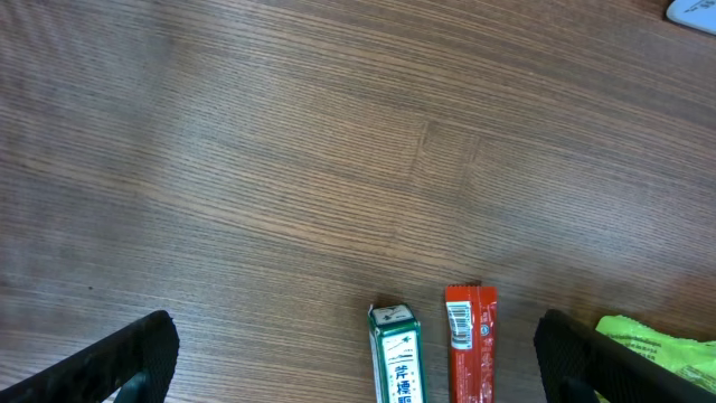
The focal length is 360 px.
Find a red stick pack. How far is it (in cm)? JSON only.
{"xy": [471, 300], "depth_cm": 24.8}
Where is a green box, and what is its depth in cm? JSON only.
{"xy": [396, 341], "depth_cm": 22.4}
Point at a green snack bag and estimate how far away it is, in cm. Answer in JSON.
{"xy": [685, 356], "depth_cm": 26.1}
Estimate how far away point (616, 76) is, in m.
0.249
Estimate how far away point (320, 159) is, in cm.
23.3
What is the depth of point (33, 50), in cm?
21.0
